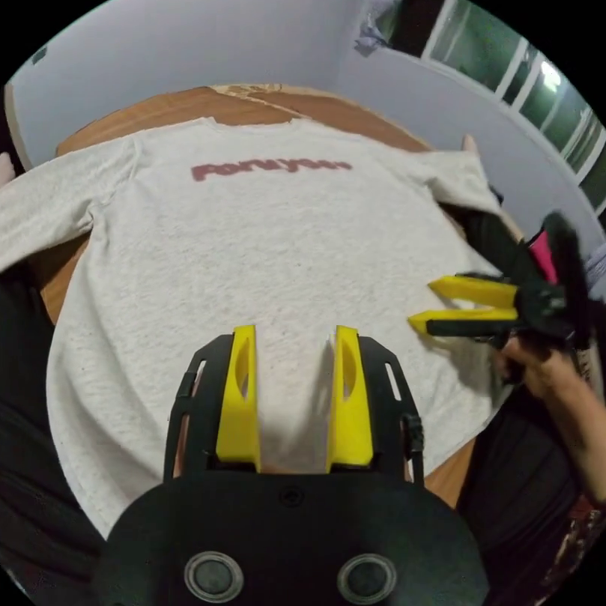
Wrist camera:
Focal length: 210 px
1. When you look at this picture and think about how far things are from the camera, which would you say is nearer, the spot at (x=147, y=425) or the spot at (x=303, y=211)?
the spot at (x=147, y=425)
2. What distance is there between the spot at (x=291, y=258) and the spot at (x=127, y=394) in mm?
237 mm
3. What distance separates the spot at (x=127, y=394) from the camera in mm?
147 mm
